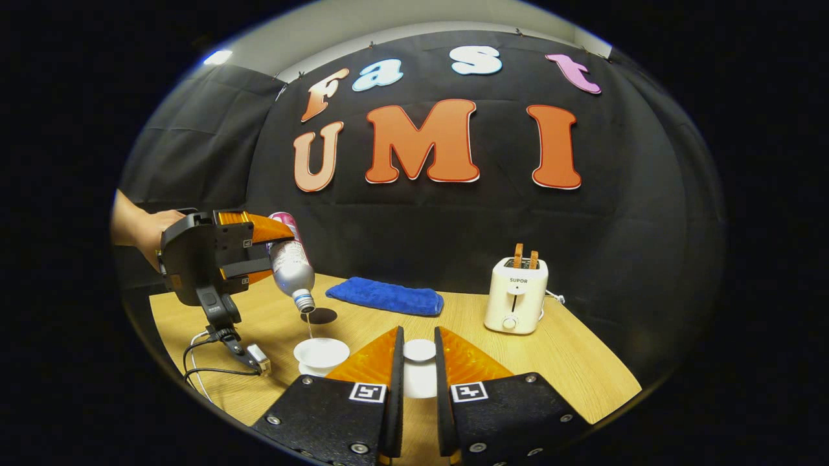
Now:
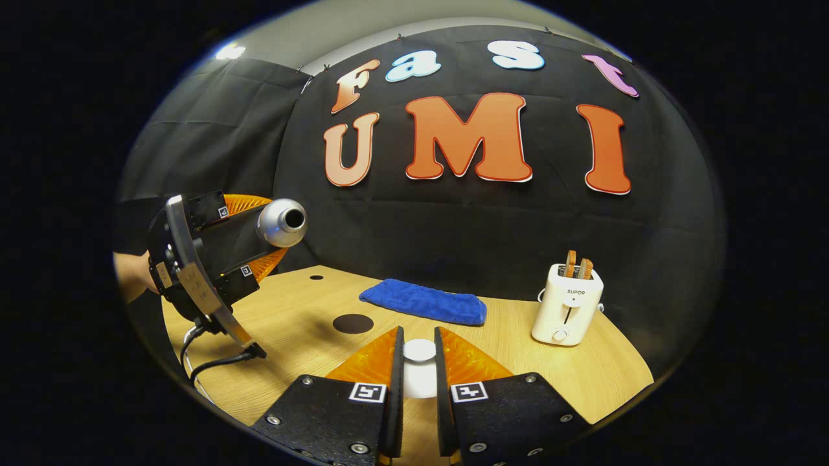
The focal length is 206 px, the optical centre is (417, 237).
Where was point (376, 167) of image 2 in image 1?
[340, 172]
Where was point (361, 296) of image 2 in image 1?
[328, 293]
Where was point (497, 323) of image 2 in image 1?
[453, 314]
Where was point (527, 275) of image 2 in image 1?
[480, 269]
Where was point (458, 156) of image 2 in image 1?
[412, 160]
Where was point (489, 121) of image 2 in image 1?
[440, 127]
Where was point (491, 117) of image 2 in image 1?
[442, 123]
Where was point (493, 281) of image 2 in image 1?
[447, 276]
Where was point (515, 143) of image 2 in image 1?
[463, 146]
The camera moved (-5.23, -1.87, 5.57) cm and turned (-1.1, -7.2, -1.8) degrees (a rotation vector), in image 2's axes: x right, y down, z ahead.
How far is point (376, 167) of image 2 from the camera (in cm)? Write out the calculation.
Same point in image 1: (340, 172)
Lens distortion: too large to triangulate
Depth by eye ≈ 70.7 cm
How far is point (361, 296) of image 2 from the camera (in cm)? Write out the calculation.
Same point in image 1: (328, 293)
Lens distortion: too large to triangulate
Depth by eye ≈ 61.5 cm
